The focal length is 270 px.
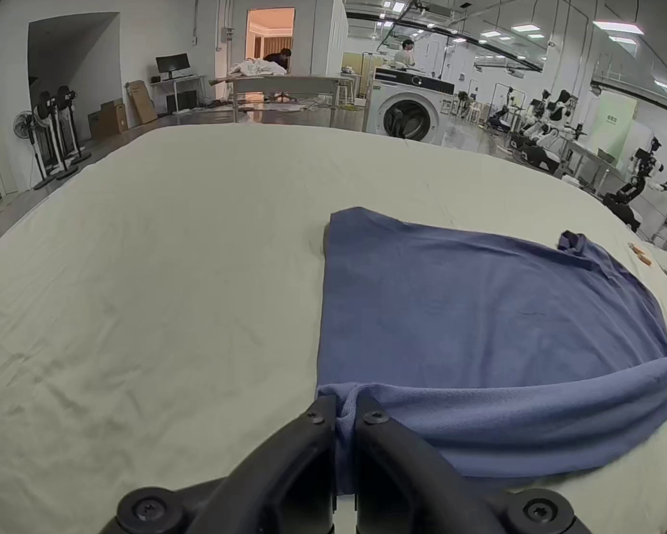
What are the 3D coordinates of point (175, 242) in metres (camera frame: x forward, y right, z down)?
(0.329, -0.213, -0.034)

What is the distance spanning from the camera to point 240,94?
169.2 cm

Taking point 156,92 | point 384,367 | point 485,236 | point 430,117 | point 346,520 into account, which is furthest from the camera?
point 156,92

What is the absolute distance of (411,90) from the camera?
1610 millimetres

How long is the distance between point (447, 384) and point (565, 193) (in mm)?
1017

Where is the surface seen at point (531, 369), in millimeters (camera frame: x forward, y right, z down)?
(221, 207, 105)

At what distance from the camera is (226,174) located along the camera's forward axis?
0.51 metres

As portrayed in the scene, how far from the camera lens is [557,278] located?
33.7 cm

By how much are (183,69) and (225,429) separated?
650.4 cm

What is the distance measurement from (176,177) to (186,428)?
0.51 meters

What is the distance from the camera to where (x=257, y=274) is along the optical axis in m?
0.30

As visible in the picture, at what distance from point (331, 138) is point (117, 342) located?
767 mm

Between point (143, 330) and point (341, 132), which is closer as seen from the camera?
point (143, 330)

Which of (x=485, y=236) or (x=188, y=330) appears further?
(x=485, y=236)

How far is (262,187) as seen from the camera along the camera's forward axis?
470mm

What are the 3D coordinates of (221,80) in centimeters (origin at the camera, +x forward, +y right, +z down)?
(149.4, -77.5, -128.5)

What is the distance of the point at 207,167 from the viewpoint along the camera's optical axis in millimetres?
540

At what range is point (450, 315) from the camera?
0.27 metres

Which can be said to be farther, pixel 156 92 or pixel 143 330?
pixel 156 92

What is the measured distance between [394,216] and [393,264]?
0.13m

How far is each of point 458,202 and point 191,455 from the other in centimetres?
57.1

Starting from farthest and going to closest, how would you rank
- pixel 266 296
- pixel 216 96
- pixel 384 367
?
pixel 216 96 > pixel 266 296 > pixel 384 367

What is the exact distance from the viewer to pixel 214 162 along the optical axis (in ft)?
1.85
